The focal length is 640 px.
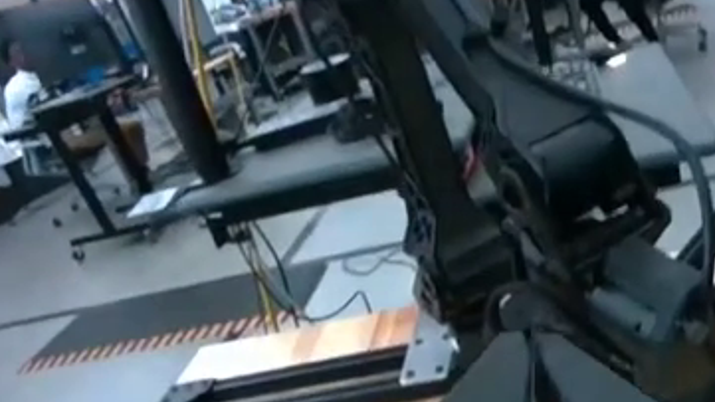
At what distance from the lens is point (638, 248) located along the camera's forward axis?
1.098 ft

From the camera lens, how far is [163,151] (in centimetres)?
517.6

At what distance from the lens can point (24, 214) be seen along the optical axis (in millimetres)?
6084

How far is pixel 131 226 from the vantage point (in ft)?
14.555

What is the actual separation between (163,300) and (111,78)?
1477 mm

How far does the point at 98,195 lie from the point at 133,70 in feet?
2.970

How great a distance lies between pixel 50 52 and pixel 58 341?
5.415 feet

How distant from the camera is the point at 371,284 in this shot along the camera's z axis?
2.789 meters

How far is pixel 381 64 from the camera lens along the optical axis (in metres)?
0.517

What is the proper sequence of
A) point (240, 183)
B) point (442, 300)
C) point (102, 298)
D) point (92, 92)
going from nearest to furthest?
point (442, 300)
point (240, 183)
point (102, 298)
point (92, 92)

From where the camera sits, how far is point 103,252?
14.616ft

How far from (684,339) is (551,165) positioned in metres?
0.118

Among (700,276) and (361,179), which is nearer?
(700,276)

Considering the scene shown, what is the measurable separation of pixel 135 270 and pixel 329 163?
3234mm

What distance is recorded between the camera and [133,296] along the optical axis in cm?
357.9

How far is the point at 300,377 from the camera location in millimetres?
701

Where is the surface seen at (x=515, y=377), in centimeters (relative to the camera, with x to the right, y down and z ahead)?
(2.1, 2.3, 8.2)

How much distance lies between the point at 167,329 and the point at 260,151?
215.5 cm

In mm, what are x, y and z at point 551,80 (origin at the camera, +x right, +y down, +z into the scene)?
(116, -72, 373)

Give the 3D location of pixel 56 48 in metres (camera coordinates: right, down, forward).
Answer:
(-1.644, -0.839, 3.999)

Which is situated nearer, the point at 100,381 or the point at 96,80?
the point at 100,381

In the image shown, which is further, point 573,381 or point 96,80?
point 96,80

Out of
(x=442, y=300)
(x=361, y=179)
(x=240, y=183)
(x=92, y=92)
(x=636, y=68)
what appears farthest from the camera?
(x=92, y=92)
